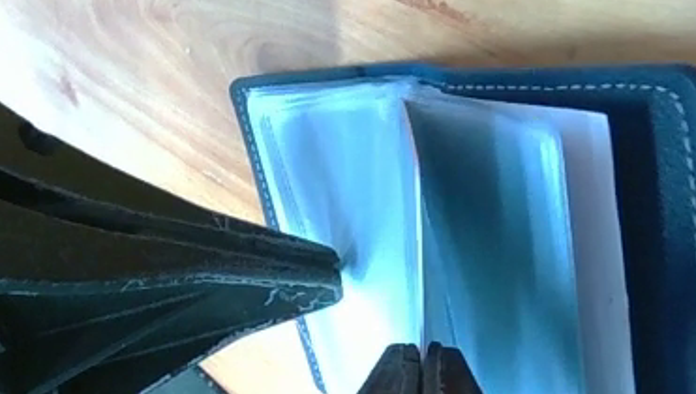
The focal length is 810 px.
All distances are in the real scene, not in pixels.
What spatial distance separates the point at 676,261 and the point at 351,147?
9.0cm

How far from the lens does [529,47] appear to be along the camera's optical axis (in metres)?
0.151

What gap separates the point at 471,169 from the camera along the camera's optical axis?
149 mm

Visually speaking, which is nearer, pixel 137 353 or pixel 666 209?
pixel 666 209

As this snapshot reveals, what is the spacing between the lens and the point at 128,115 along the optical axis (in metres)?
0.336

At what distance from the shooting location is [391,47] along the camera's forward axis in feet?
0.607

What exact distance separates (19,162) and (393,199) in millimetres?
77

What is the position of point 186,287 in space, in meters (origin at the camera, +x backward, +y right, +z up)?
(-0.185, -0.036, -0.021)

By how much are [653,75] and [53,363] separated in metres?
0.140

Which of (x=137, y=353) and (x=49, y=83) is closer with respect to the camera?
(x=137, y=353)

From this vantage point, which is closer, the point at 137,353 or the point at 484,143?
the point at 484,143

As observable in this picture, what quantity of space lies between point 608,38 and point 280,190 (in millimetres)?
117

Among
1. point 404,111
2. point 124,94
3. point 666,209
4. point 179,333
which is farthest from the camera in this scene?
point 124,94

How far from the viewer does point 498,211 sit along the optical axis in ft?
0.474

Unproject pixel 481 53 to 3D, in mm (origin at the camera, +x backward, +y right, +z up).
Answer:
(-163, 27, 29)

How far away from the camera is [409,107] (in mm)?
164

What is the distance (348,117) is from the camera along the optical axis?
0.626 feet

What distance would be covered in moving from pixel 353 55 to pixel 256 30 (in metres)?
0.044

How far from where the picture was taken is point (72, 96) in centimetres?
38.8

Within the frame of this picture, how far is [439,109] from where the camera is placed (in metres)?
0.154

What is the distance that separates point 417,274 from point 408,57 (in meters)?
0.049

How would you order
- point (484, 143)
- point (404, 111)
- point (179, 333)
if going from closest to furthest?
point (484, 143), point (404, 111), point (179, 333)

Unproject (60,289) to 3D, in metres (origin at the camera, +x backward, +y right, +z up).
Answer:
(-0.156, -0.054, -0.018)
